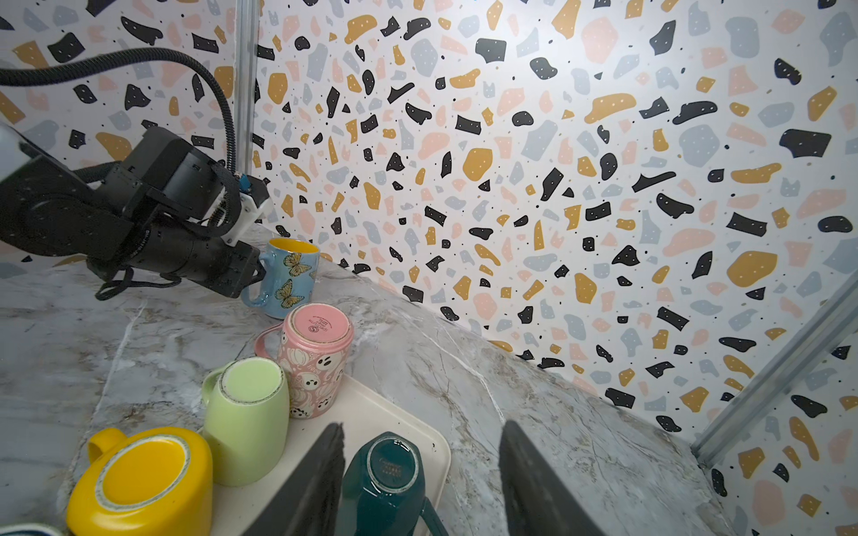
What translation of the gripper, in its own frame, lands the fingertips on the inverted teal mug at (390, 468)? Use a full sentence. To bring the fingertips to the inverted teal mug at (390, 468), the gripper must move 2.6 cm to the left, 17.9 cm down and 9.9 cm forward.
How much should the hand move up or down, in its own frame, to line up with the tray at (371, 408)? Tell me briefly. It's 28.5 cm down.
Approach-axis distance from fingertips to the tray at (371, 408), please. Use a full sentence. Along the tool axis, the tray at (371, 408) sits beyond the tool tip by 24.5 cm.
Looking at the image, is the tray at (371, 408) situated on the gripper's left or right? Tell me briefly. The tray at (371, 408) is positioned to the gripper's left.
